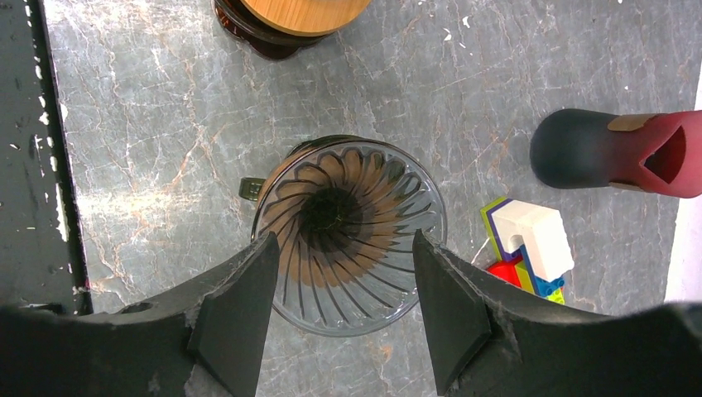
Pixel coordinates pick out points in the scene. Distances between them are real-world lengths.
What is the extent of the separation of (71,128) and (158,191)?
0.076 meters

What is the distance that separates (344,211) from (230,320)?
0.490ft

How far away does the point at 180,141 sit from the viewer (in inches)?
11.65

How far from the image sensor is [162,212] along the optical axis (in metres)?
0.301

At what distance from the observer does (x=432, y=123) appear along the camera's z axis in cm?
35.9

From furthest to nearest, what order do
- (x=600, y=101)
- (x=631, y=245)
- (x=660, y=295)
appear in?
(x=660, y=295) > (x=631, y=245) > (x=600, y=101)

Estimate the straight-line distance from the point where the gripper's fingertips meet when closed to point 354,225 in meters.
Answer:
0.085

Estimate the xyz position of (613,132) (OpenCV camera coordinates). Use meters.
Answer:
(0.240, -0.061, 0.323)

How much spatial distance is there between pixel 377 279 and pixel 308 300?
0.045 meters

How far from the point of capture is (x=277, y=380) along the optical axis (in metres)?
0.359

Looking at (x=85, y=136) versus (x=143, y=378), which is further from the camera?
(x=85, y=136)

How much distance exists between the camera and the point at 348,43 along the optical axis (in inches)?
12.68

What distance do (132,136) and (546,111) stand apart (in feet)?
1.354

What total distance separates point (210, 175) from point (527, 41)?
1.140 ft

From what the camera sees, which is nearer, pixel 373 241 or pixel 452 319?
pixel 452 319

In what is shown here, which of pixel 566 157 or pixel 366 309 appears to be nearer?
pixel 366 309

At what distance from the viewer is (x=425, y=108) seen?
0.355 meters

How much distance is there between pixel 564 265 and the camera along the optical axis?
0.338 m

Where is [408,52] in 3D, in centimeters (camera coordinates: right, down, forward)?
(5.6, -14.0, 34.0)

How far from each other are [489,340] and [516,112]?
37.2 cm

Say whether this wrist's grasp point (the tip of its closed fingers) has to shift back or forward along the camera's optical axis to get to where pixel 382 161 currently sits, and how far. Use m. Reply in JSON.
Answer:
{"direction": "forward", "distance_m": 0.059}

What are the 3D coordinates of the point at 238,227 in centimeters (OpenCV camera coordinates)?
(-10.0, 2.5, 32.1)

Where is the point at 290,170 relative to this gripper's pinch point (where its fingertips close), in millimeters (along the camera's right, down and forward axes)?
(-28, -31, 32)

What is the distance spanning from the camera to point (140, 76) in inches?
11.00

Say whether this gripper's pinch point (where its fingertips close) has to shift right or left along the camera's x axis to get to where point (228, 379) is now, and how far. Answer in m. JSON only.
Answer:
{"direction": "left", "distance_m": 0.028}

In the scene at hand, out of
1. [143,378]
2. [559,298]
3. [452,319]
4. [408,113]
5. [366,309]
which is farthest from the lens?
[559,298]

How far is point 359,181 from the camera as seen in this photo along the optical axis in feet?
0.717
